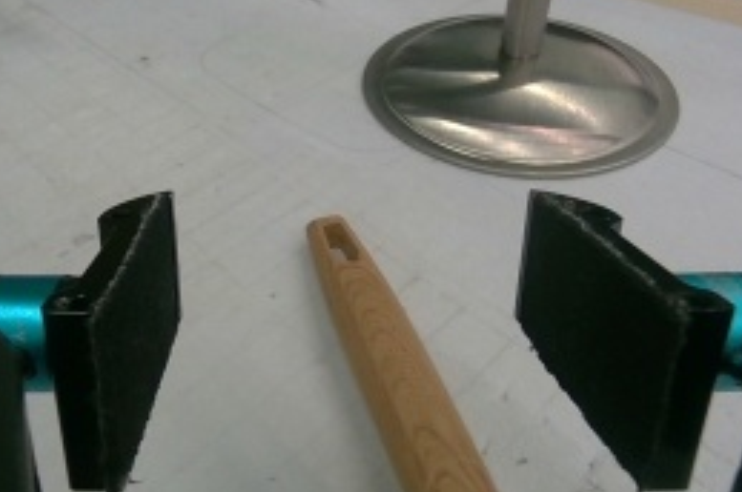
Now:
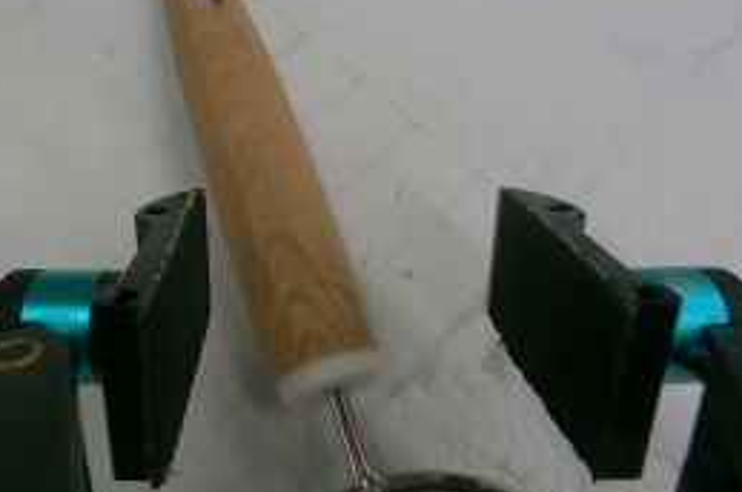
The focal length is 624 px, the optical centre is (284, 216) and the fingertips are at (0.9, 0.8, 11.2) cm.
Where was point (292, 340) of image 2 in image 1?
out of view
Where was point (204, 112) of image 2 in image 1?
[355, 338]
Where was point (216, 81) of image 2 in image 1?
[361, 315]
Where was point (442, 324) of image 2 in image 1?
out of view
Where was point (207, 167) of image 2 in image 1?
[359, 378]
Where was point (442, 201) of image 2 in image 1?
[542, 400]
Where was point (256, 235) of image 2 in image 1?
[406, 429]
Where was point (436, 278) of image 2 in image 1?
[546, 464]
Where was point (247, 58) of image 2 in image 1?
[382, 296]
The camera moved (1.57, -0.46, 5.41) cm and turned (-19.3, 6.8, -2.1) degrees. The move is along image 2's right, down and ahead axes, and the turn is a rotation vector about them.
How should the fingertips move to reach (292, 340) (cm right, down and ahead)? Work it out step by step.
In image 1: out of view, so can't triangulate
Depth ≈ 11.1 cm
Right of the camera = (x - centre x) · depth / focal length = (292 - 284) · 11.1 / 624 = 0.1 cm
Down from the camera = (y - centre y) · depth / focal length = (340 - 216) · 11.1 / 624 = 2.2 cm
From the fingertips = (right, down, depth) - fingertips = (0.1, 2.2, 11.1) - (0.9, 0.8, 11.2) = (-0.8, 1.4, -0.1) cm
Would closing now pinch that exact spot? maybe
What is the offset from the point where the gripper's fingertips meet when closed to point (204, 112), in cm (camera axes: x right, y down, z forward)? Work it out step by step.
In image 1: (355, 338)
Lens distortion: small
With the camera's turn undone = (355, 338) rotated by (19.3, -6.8, 2.1) degrees = (279, 126)
Parallax in x = 279 - 204 = 75 px
Pixels from centre = 279 - 284 = -5 px
Depth = (focal length · move right - pixels from centre · move ahead) / parallax = (624 · 1.57 - (-5) · 5.41) / 75 = (979.68 - (-27.05)) / 75 = 1006.73 / 75 = 13.4 cm
Right of the camera = (x - centre x) · depth / focal length = (204 - 284) · 13.4 / 624 = -1.7 cm
Down from the camera = (y - centre y) · depth / focal length = (112 - 216) · 13.4 / 624 = -2.2 cm
From the fingertips = (right, down, depth) - fingertips = (-1.7, -2.2, 13.4) - (0.9, 0.8, 11.2) = (-2.6, -3.0, 2.2) cm
Would closing now pinch that exact spot? no
